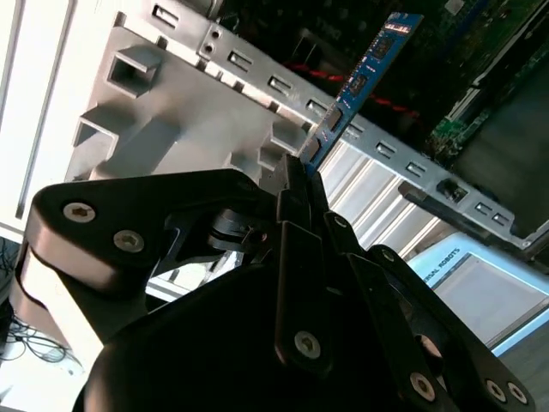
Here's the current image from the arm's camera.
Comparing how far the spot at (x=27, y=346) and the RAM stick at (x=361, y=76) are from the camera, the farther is the spot at (x=27, y=346).
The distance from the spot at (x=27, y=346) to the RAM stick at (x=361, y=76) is 196.3 cm.
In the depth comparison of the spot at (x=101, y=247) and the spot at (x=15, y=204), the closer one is the spot at (x=101, y=247).
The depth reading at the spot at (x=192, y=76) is 32.1 cm.
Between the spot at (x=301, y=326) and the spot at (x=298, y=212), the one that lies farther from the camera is the spot at (x=298, y=212).
